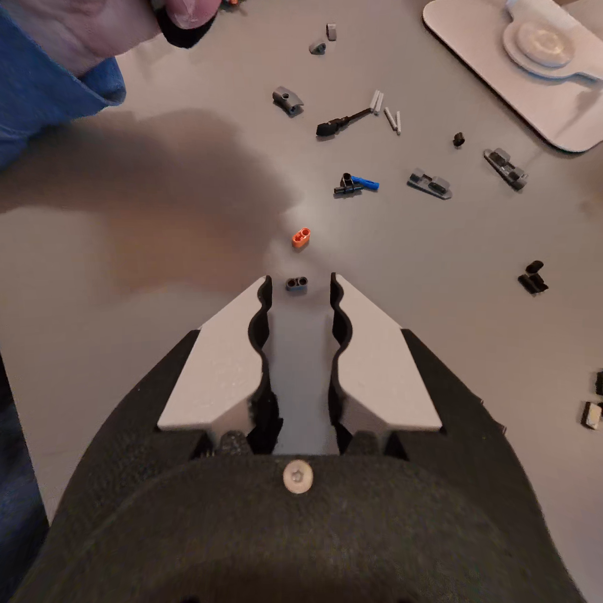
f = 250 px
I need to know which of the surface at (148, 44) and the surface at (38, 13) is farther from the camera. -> The surface at (148, 44) is more distant.
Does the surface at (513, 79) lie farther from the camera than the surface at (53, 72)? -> yes
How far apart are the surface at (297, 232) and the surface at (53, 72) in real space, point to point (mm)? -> Straight line: 167 mm.
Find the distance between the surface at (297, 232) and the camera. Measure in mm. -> Maybe 193 mm.
